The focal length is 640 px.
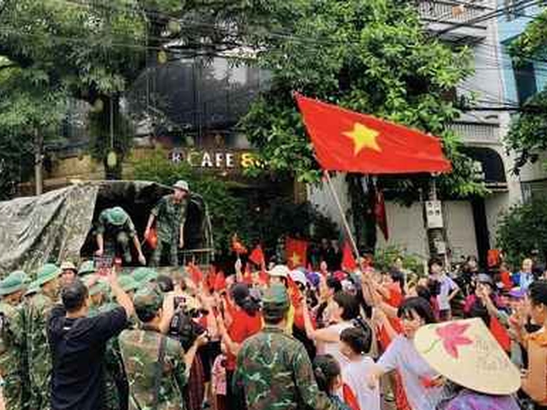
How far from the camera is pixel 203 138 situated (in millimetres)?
17064

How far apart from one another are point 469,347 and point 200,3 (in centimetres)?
1239

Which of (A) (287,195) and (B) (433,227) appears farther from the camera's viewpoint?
(A) (287,195)

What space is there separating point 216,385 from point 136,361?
6.14 feet

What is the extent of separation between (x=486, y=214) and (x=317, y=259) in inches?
289

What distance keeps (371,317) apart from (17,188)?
12.7 meters

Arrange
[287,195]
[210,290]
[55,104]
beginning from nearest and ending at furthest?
[210,290] → [55,104] → [287,195]

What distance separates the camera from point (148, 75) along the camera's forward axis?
648 inches

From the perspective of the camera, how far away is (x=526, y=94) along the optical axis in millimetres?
20347

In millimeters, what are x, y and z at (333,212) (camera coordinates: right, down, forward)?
(1643, 218, 17721)

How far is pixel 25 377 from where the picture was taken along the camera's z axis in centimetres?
513

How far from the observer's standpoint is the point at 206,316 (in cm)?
594

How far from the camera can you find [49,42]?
12.4m

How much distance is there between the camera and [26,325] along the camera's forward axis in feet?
16.2

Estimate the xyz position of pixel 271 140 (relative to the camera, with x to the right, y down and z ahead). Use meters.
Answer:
(-0.04, -1.45, 14.39)

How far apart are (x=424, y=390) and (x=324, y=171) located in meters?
2.26

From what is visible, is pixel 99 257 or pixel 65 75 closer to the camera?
pixel 99 257

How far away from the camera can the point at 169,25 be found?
13.8 meters

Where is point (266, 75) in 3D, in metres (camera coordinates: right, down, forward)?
(-0.18, -3.39, 16.83)

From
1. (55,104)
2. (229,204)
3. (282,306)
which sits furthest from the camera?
(229,204)

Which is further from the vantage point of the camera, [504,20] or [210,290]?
[504,20]

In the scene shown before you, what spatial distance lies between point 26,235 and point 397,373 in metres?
6.25

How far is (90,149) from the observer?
14.4 m
